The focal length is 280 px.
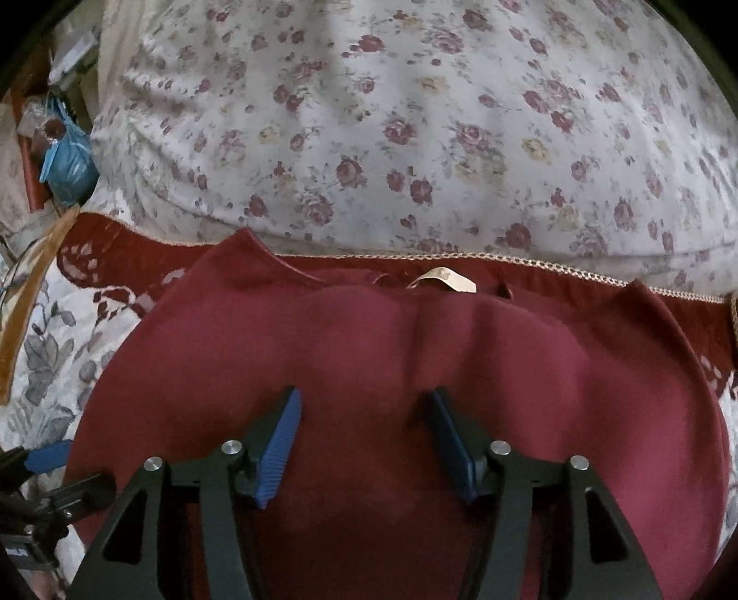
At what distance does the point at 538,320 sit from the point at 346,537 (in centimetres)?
13.8

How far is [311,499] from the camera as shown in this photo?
0.09 m

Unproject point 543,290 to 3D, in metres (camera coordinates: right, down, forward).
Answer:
(0.150, -0.023, 0.202)

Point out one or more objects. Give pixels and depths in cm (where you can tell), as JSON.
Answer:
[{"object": "blue bag", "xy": [67, 166]}, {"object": "small dark red garment", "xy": [369, 351], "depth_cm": 14.1}, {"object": "beige label", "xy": [445, 279], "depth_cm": 18.2}]

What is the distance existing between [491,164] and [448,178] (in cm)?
4.1

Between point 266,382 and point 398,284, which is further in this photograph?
point 398,284

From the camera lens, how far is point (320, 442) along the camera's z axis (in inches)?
4.24

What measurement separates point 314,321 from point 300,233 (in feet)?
0.50

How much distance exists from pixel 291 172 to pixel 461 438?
26.6 cm

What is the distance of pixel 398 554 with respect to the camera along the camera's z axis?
0.07m

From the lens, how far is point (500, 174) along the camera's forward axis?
19.4 cm

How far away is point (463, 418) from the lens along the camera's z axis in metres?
0.09

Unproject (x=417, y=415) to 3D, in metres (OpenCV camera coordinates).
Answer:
(0.022, 0.041, 0.113)

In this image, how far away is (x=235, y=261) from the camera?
18.2 centimetres

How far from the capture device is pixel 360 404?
11.9 centimetres

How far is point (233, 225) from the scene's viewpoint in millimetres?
297

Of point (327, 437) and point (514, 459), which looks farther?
point (327, 437)
